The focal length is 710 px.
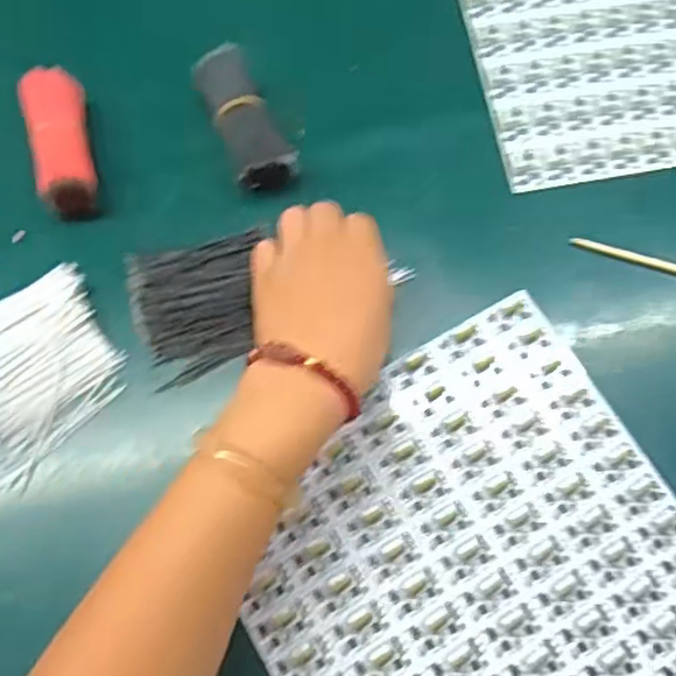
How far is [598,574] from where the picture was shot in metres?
0.371

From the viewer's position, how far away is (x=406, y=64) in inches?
20.03

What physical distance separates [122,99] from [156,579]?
1.169 ft

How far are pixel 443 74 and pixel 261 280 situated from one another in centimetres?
21.7

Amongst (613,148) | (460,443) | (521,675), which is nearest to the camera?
(521,675)

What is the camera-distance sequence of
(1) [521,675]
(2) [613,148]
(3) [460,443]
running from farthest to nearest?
(2) [613,148] → (3) [460,443] → (1) [521,675]

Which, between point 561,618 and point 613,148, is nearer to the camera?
point 561,618

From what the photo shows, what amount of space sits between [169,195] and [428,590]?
30.5 centimetres

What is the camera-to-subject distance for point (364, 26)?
52.6 centimetres

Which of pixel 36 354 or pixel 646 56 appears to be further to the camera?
pixel 646 56

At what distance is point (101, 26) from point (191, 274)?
22.0 centimetres

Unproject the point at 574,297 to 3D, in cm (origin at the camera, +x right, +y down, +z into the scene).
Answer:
(15.1, -2.4, 44.1)

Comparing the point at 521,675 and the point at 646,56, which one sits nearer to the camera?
the point at 521,675

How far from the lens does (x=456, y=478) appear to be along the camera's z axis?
400mm

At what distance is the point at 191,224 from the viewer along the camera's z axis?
1.578 feet

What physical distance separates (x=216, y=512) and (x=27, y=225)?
26.3 centimetres

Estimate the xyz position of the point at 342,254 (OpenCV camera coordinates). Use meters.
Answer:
(0.004, -0.043, 0.389)

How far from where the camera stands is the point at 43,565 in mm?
415

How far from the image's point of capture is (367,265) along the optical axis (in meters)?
0.388

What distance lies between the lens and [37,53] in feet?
1.801

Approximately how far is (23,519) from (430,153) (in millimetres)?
336

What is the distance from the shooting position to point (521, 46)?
1.687 feet

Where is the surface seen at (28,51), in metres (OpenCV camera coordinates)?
(-0.213, -0.196, 0.550)
